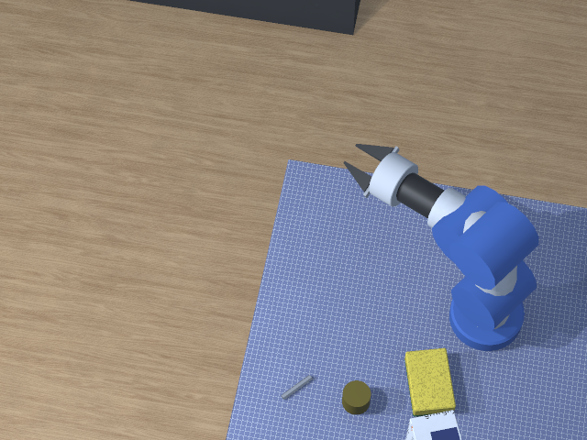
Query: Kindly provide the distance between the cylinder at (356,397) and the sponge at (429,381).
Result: About 0.13 metres.
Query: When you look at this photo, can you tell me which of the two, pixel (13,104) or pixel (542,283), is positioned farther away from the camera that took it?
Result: Pixel (13,104).
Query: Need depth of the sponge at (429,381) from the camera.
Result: About 2.40 metres.
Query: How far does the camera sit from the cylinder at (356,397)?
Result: About 2.38 metres.
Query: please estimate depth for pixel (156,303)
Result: About 3.32 metres.
